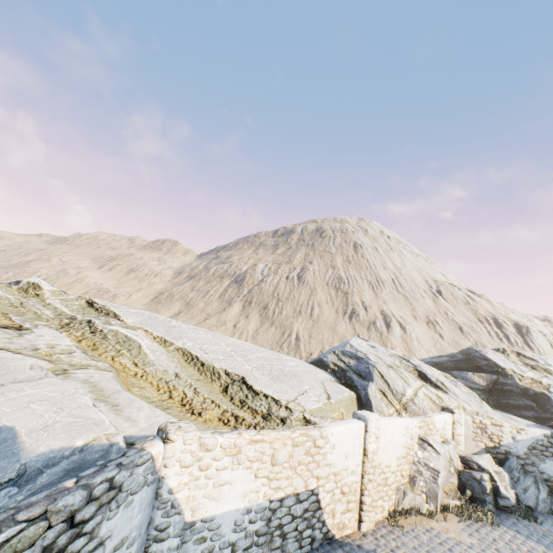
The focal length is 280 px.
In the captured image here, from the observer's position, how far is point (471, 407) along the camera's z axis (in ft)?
47.6

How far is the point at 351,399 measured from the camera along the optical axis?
1370 centimetres

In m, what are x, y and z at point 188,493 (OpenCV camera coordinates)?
(-1.76, 4.33, 5.54)

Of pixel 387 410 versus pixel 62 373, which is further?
pixel 387 410

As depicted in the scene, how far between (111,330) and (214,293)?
158 feet

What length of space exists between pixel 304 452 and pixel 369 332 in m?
40.2

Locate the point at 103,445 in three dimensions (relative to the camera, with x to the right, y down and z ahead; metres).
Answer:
(-3.12, 3.06, 5.03)

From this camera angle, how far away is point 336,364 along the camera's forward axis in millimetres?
16562

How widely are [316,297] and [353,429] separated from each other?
45709mm

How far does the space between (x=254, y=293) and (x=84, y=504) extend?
5268 cm

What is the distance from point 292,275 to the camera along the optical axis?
61.3 metres

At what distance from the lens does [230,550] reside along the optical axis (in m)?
6.05

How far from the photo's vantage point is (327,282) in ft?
194

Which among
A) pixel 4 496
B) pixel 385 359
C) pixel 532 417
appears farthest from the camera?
pixel 532 417

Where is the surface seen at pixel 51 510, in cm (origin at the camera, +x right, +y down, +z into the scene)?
(-279, 292, 346)

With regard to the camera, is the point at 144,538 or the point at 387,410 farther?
the point at 387,410

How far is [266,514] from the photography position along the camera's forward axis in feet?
21.9

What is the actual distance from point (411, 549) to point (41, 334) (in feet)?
43.0

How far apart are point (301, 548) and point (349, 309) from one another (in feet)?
148

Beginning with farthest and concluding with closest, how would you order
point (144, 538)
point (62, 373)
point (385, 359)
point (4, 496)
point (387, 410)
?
point (385, 359), point (387, 410), point (62, 373), point (144, 538), point (4, 496)

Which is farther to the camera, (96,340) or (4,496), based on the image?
(96,340)

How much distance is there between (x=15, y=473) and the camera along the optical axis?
4192 mm

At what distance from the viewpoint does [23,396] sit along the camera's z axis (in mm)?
5195
